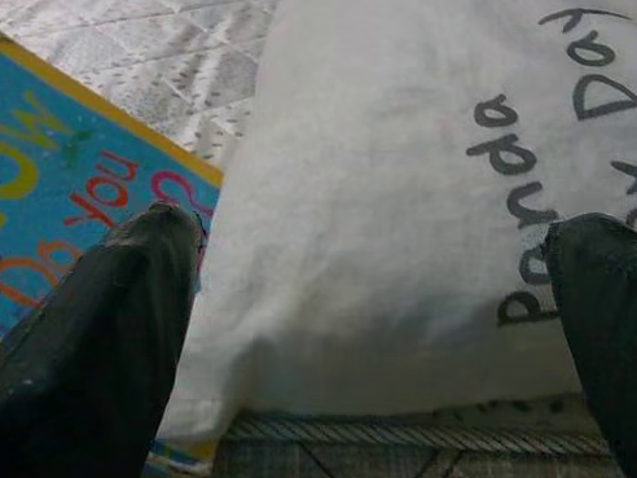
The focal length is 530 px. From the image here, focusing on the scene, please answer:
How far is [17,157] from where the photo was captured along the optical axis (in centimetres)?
24.5

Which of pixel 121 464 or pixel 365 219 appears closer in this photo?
pixel 121 464

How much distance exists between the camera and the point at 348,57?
23.8cm

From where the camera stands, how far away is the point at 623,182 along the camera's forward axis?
0.570 feet

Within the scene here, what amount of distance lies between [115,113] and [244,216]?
13.8cm

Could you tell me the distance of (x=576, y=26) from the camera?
205 millimetres

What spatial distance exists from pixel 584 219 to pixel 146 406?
7.9 cm

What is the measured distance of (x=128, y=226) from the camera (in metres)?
0.087

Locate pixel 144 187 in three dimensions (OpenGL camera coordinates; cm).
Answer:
(-9.2, 2.7, -28.3)

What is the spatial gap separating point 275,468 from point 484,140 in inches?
6.42

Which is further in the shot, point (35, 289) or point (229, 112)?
point (229, 112)

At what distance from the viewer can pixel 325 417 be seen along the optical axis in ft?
0.759

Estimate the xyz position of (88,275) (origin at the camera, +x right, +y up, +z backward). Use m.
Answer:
(-0.030, -0.005, -0.071)

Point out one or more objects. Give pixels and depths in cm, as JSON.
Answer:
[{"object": "book cover", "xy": [12, 185], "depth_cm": 23.6}, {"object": "pillow", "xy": [438, 198], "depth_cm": 18.5}]

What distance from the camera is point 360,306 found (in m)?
0.186

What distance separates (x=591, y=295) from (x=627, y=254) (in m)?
0.011

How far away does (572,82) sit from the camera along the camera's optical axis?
0.190m

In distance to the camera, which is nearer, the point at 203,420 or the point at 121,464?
the point at 121,464
